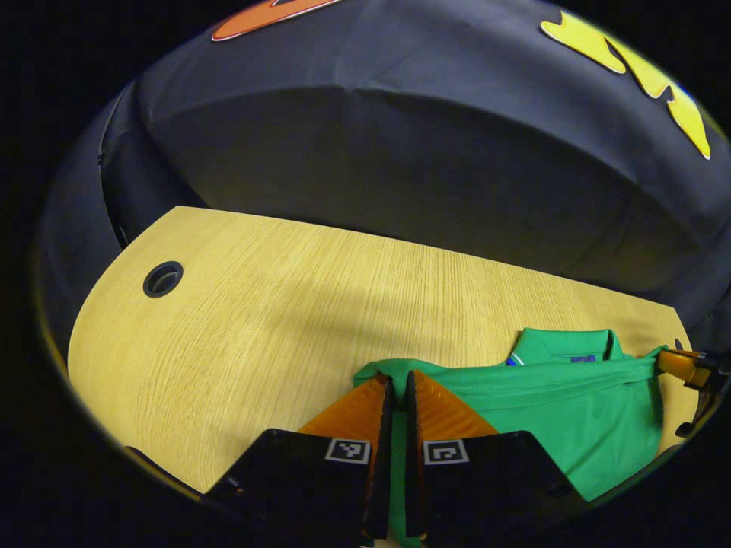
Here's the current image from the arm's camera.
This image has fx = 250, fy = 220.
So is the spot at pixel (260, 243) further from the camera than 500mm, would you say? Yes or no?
No
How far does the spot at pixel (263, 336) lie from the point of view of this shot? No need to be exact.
177mm
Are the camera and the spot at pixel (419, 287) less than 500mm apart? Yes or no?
Yes
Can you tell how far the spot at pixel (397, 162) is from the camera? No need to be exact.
200mm
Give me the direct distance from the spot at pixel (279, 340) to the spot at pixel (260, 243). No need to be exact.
136mm
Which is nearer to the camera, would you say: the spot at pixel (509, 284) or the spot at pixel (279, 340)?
The spot at pixel (279, 340)
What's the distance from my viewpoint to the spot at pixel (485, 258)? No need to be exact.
270mm
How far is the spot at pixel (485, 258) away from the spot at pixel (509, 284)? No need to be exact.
48mm
